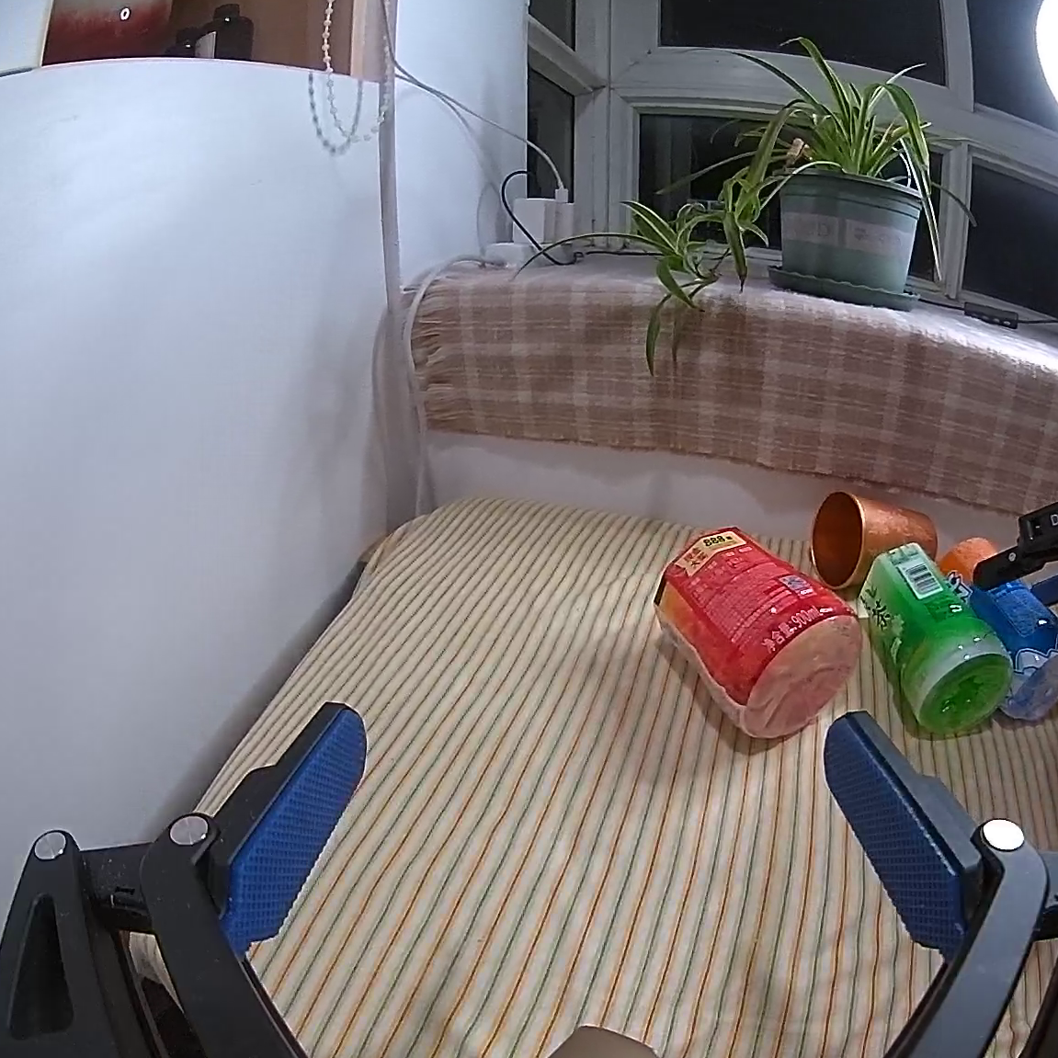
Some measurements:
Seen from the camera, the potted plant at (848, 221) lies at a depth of 39.5 cm.
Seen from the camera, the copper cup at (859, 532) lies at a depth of 39.5 cm.
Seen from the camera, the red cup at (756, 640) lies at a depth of 25.7 cm.
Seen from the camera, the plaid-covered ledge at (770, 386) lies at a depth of 40.2 cm.
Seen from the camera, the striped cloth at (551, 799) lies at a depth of 25.9 cm.
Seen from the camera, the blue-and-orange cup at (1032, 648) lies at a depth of 25.7 cm.
